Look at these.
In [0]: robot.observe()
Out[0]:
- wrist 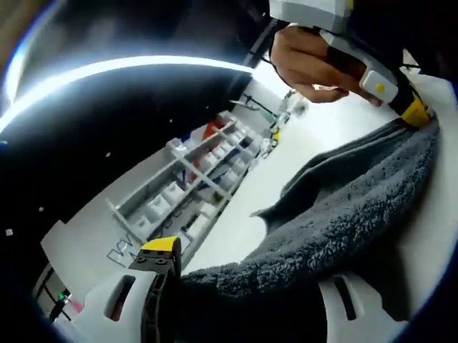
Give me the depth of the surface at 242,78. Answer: Approximately 16.4 ft
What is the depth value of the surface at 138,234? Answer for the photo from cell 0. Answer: Approximately 5.1 ft
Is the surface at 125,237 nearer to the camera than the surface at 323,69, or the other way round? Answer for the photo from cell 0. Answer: The surface at 323,69
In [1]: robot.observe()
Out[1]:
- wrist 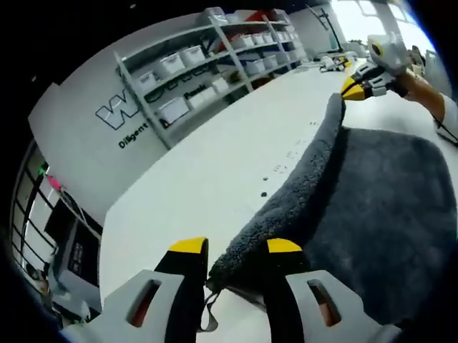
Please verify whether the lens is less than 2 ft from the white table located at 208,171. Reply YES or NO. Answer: YES
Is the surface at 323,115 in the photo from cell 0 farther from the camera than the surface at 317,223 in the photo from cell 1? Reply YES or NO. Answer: YES
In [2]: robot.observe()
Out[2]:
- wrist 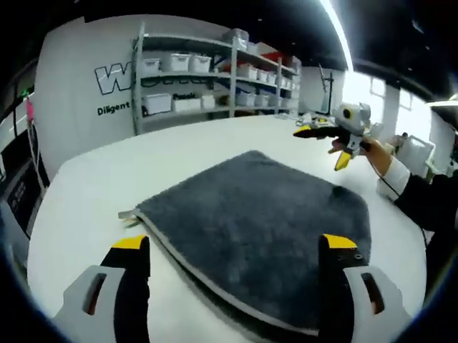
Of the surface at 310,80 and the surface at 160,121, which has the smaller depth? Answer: The surface at 160,121
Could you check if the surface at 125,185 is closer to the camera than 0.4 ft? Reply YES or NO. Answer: NO
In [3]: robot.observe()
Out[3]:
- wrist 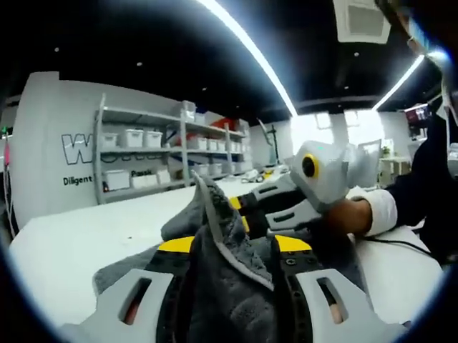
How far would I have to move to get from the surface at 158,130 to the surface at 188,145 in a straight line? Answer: Approximately 2.4 ft
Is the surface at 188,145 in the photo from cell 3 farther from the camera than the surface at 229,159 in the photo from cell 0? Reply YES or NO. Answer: NO
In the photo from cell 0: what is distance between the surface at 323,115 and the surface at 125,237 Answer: Approximately 9.5 ft
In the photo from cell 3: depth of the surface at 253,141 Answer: Approximately 20.4 ft
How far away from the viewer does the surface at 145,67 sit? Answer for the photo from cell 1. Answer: Approximately 5.4 ft
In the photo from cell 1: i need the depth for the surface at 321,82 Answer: Approximately 1.8 ft
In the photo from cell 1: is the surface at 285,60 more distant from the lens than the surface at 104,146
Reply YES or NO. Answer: YES
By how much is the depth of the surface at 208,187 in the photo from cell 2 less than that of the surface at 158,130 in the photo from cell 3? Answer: 8.1 ft
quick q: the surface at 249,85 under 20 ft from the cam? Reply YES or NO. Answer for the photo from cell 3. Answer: YES
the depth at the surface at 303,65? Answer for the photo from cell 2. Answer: Approximately 15.0 ft
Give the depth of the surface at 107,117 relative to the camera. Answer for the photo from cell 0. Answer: Approximately 5.1 ft
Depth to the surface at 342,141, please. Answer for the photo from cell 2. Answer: Approximately 1.0 ft
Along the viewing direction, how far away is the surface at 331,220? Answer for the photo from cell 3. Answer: Approximately 0.5 ft
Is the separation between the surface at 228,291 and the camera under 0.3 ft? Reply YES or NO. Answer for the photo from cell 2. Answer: NO
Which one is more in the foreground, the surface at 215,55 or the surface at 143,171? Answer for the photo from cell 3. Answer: The surface at 215,55
